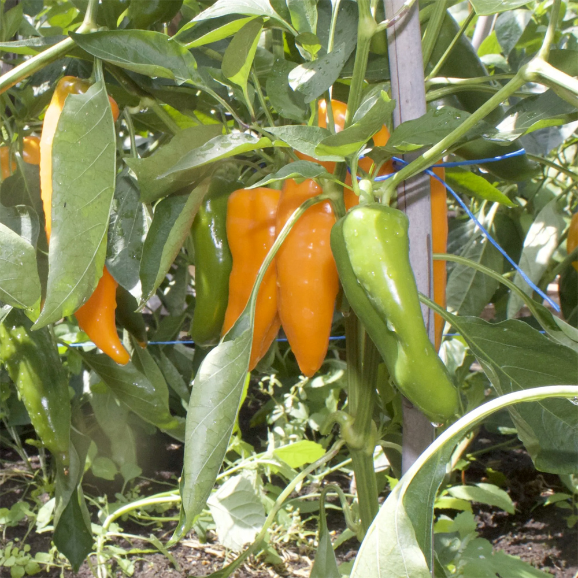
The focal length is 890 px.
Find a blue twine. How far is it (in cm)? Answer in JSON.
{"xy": [489, 236], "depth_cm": 54.7}
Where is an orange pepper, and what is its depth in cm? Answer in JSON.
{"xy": [107, 284], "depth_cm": 53.0}
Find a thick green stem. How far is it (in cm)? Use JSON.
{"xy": [456, 134], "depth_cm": 43.5}
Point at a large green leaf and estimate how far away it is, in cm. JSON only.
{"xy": [80, 201], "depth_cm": 44.7}
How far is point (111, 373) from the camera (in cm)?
64.6
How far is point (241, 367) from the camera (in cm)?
44.8
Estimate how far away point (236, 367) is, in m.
0.45
